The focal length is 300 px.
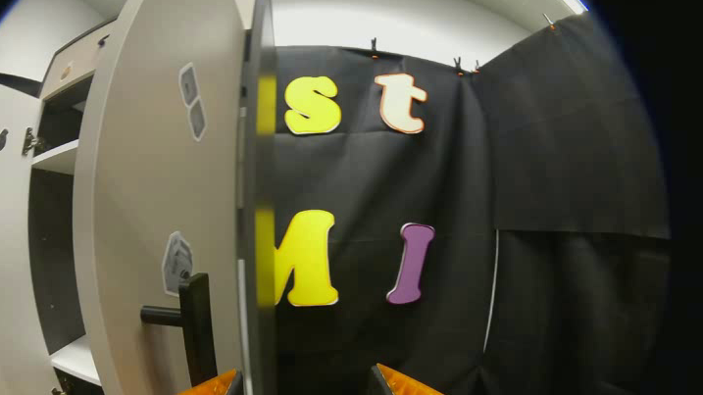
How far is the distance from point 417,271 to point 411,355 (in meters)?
0.347

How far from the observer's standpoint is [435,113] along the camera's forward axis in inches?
40.06

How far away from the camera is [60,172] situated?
1.267 ft

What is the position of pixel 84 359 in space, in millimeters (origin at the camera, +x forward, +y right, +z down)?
(285, -484, 299)

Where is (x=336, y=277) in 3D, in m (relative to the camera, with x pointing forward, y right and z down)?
(0.880, -0.043, 0.277)

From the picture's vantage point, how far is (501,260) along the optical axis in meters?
0.934

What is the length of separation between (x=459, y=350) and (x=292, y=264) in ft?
2.347

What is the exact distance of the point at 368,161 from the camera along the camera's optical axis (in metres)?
0.948

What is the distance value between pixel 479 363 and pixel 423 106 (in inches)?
43.99

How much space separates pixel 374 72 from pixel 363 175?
0.481m

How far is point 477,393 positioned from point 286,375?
0.778 meters

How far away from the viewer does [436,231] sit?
0.957 meters

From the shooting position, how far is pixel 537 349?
68.7 centimetres

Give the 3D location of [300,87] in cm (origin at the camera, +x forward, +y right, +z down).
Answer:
(95.4, -15.0, -44.9)

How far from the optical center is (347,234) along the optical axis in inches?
35.59

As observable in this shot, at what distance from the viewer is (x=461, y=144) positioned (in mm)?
1021

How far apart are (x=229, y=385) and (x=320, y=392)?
0.956m

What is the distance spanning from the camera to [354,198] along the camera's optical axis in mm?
923
